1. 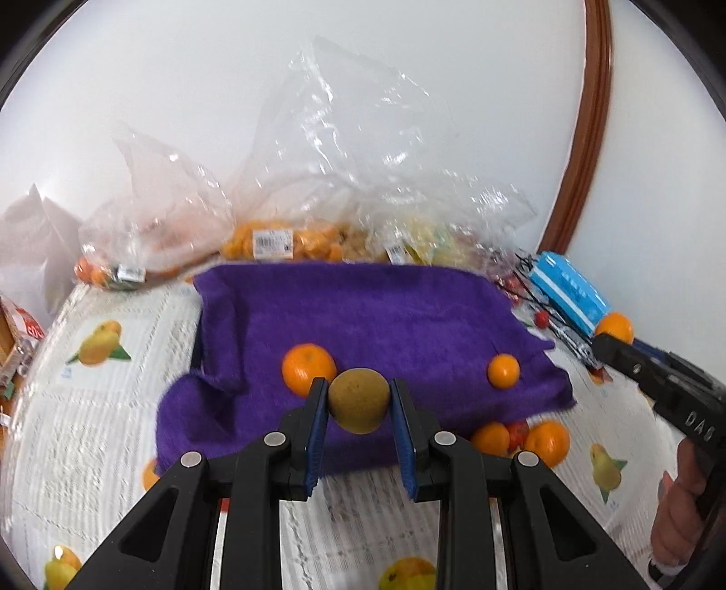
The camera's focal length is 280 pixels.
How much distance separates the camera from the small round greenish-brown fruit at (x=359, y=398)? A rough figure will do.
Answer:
105 mm
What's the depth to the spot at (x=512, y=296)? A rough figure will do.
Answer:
375 mm
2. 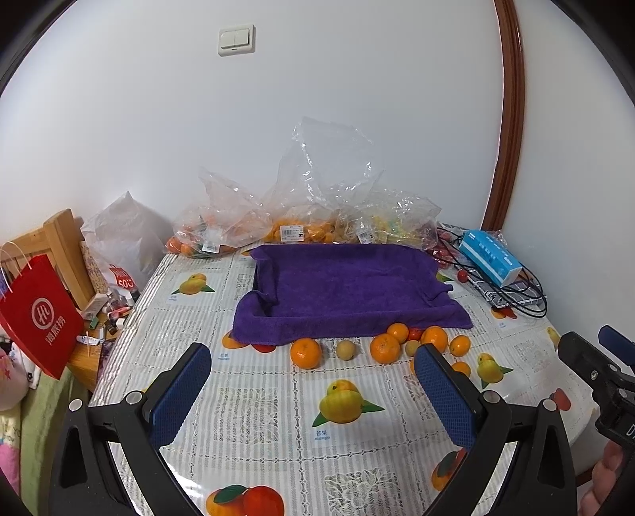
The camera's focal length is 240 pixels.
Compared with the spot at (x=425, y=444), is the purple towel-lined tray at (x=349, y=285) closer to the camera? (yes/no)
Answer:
no
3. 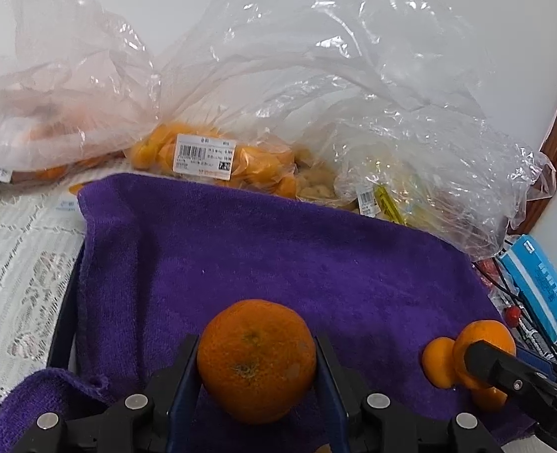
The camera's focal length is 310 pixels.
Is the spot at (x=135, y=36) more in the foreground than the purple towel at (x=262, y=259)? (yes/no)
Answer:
yes
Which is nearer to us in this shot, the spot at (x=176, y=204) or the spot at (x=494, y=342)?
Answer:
the spot at (x=494, y=342)
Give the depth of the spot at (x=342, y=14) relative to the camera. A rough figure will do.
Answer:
113 mm
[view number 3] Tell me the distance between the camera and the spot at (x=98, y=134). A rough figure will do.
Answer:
154 mm
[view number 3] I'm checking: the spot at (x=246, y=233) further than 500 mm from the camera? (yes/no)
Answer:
no
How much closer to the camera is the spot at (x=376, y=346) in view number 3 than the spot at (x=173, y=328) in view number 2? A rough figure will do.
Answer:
153 mm
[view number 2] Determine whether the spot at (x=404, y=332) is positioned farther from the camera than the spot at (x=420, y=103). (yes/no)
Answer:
no
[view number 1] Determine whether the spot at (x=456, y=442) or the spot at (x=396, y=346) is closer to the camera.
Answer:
the spot at (x=456, y=442)
